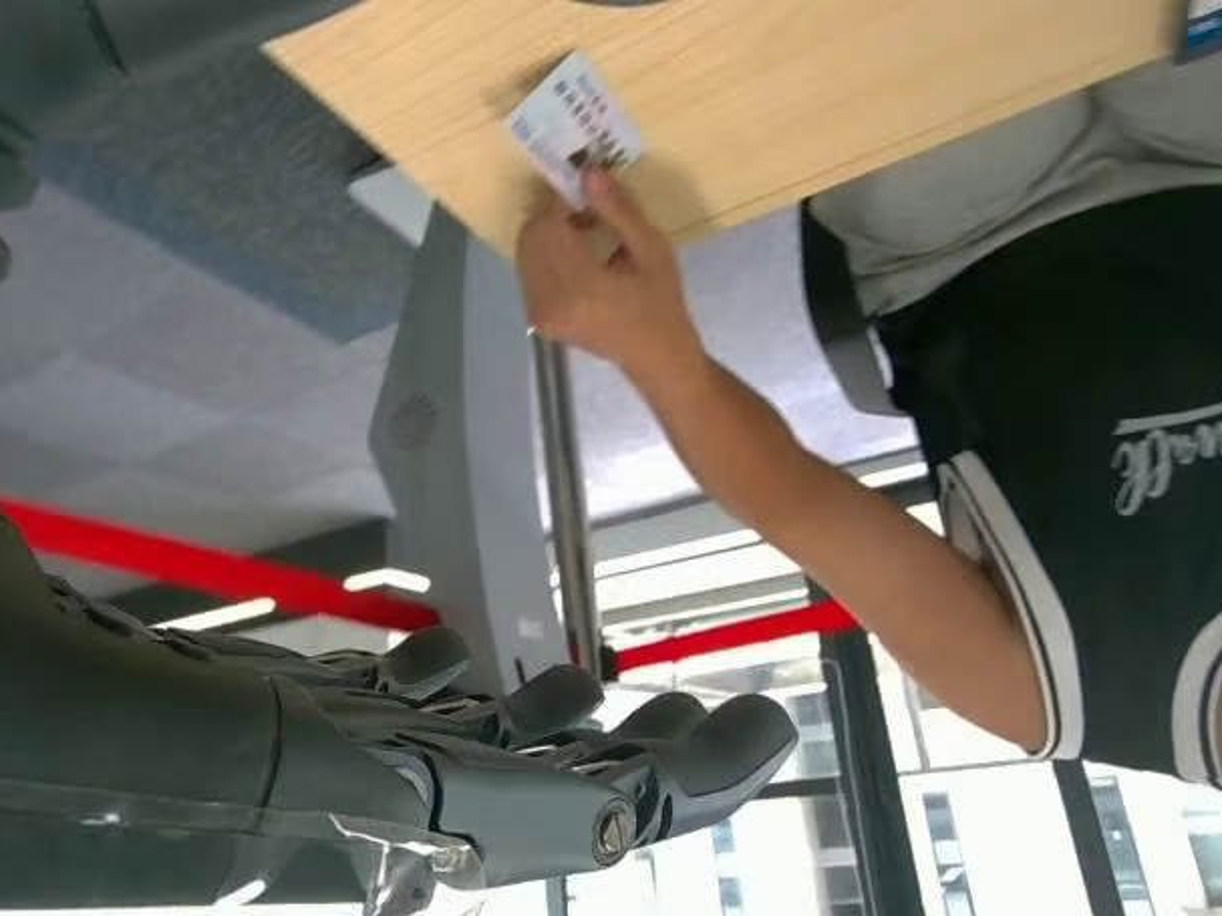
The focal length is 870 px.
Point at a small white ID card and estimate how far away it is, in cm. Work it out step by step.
Position in the image: (576, 121)
Endpoints: (534, 164), (611, 99)
Size in pixels = √((611 - 534)² + (164 - 99)²) = 101 px
Real size ≈ 5.5 cm
Depth = focal length × real size / size in pixels = 870 × 5.5 / 101 = 47.4 cm
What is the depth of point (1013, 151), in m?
0.711
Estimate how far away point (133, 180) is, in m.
1.564
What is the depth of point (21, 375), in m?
2.218
